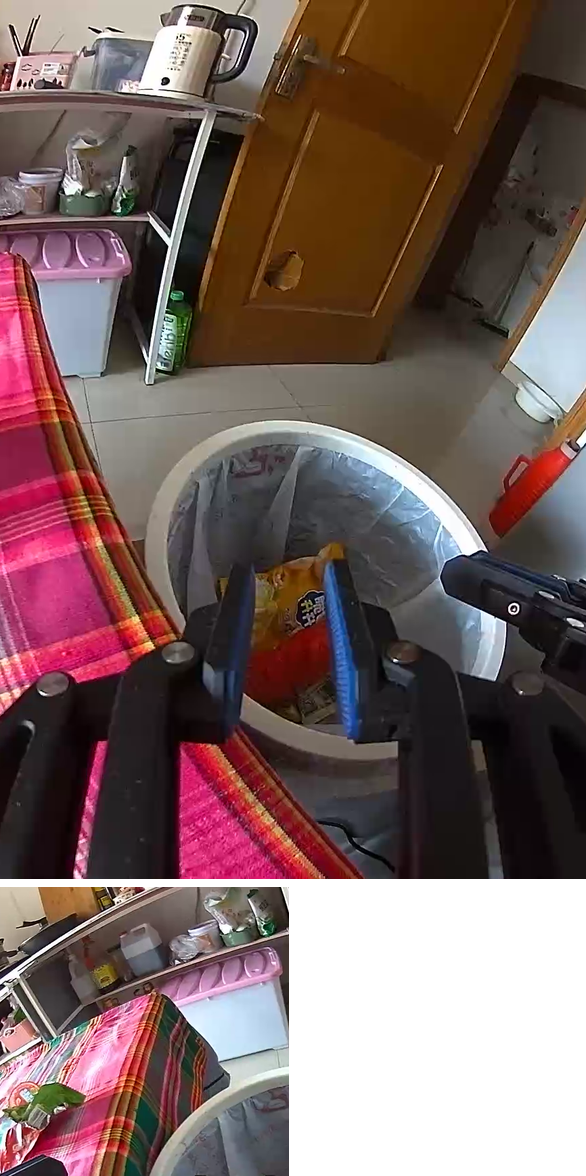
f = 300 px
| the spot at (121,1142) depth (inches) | 9.6 |
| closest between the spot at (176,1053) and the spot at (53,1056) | spot at (176,1053) |
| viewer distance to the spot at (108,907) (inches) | 52.1 |
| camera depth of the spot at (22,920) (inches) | 60.4 |
